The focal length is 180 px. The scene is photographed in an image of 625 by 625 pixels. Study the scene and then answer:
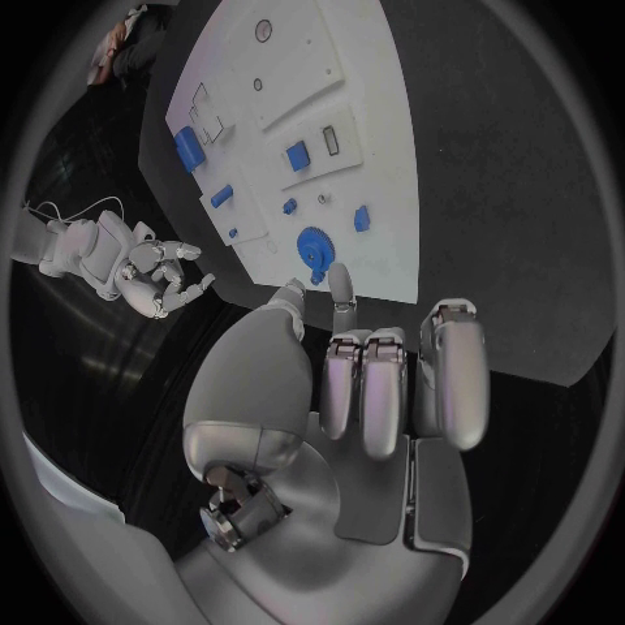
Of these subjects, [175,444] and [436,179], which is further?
[175,444]

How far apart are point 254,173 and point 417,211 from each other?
0.698 feet

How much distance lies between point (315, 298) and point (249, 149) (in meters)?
0.232

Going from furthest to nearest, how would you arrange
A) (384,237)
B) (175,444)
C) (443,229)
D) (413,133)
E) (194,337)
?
(194,337) → (175,444) → (384,237) → (443,229) → (413,133)

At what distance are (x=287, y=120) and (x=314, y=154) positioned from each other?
0.151 feet

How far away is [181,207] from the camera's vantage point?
14.44 inches

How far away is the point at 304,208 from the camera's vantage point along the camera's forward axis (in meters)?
0.216

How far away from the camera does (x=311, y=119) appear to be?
0.128 meters

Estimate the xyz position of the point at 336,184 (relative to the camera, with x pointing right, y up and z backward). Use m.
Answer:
(0.024, 0.114, -0.173)

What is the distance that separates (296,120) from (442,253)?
0.644 feet

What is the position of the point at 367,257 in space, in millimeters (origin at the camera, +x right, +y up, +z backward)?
(68, 58, -216)

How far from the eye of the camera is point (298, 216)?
228 mm

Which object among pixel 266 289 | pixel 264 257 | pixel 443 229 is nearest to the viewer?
pixel 443 229

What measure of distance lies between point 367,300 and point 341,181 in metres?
0.154

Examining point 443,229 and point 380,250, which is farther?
point 380,250

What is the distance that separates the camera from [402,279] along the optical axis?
0.678 feet

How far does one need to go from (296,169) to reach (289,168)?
1.09 inches

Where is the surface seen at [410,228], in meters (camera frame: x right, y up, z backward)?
(0.102, 0.072, -0.162)

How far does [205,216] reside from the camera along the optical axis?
0.341m

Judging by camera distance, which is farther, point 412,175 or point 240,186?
point 240,186

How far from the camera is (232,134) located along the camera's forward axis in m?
0.176

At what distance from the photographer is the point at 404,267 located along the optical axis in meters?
0.196

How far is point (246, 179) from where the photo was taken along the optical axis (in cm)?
22.1
